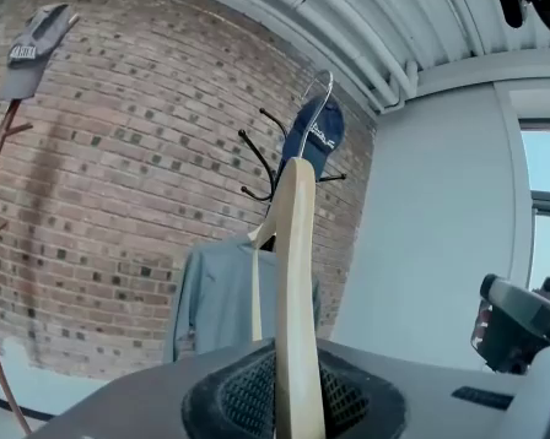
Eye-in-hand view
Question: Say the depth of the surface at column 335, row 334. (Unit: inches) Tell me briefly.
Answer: Somewhere near 50.2 inches.

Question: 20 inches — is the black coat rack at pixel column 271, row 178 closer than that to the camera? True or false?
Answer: False.

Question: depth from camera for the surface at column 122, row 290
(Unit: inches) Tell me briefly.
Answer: 25.1 inches.

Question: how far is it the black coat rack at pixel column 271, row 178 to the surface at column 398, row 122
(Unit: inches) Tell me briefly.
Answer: It comes to 59.9 inches.

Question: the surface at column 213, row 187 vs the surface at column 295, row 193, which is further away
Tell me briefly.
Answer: My answer is the surface at column 213, row 187.

